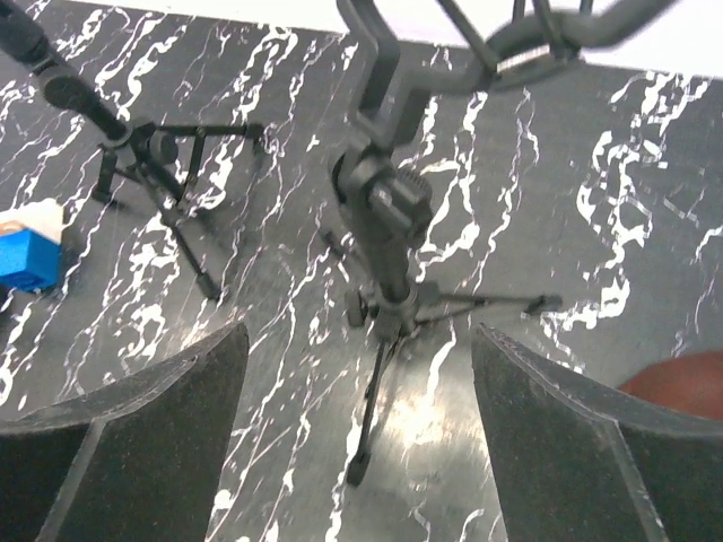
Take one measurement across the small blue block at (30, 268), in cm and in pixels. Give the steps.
True size ≈ 5.2 cm
Opposite edges: (30, 230), (30, 290)
Size in pixels = 290 - 230 = 60 px
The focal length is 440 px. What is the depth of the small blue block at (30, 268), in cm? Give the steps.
Distance from the camera = focal length * true size / size in pixels = 440 * 5.2 / 60 = 38.1 cm
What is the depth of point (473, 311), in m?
0.309
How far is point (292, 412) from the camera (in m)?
0.304
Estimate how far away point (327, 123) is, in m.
0.393
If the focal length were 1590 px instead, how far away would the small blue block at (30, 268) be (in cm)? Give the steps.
Distance from the camera = focal length * true size / size in pixels = 1590 * 5.2 / 60 = 137.8 cm
